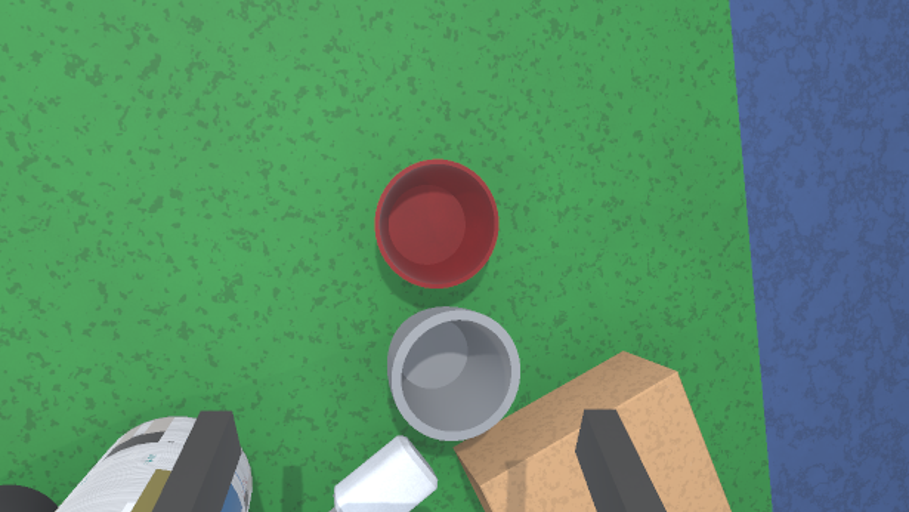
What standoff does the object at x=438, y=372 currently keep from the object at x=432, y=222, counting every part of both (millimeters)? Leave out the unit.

8

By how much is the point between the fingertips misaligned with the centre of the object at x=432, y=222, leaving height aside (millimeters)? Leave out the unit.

62

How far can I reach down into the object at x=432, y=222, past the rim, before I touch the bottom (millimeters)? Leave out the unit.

20

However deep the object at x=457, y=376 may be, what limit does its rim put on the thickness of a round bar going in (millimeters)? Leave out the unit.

47

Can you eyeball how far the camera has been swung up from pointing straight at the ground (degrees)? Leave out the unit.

17

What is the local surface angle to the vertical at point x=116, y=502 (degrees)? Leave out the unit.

0

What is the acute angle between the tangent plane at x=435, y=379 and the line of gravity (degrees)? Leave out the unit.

89

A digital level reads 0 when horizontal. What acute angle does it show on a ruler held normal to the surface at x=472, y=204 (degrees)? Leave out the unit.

24

